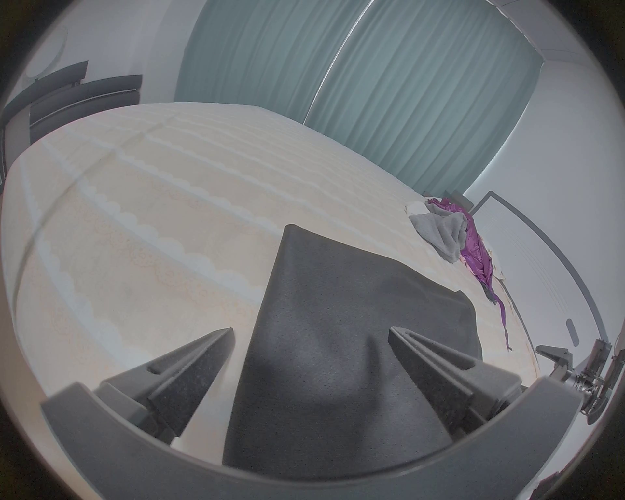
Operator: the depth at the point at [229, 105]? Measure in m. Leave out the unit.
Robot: 0.662
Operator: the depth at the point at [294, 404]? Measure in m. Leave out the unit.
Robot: 0.068
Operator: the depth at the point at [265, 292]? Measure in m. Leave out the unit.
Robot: 0.116
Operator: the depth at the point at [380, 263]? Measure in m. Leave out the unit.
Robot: 0.173
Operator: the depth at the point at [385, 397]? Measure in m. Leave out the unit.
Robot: 0.082
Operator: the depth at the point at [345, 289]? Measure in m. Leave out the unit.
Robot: 0.132
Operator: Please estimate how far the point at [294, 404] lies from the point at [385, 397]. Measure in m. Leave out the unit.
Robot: 0.061
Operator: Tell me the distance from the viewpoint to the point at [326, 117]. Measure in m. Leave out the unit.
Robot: 1.217
